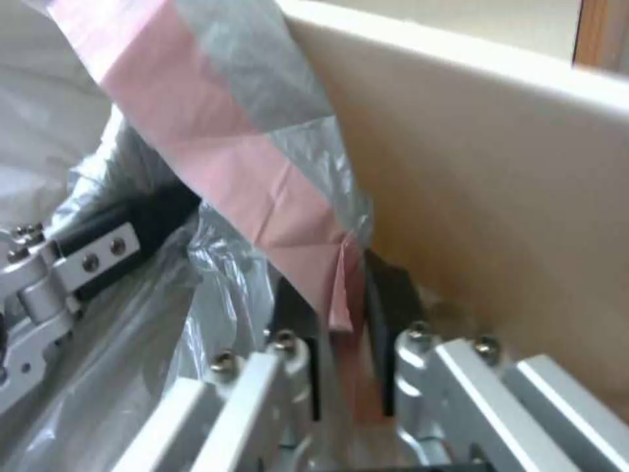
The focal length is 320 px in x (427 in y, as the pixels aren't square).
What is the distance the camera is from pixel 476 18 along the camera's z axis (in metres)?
0.241

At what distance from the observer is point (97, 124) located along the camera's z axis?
348mm

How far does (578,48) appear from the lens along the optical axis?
21.3 centimetres

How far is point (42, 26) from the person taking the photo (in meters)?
0.272

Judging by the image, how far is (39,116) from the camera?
1.029 ft

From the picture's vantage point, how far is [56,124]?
1.064 ft
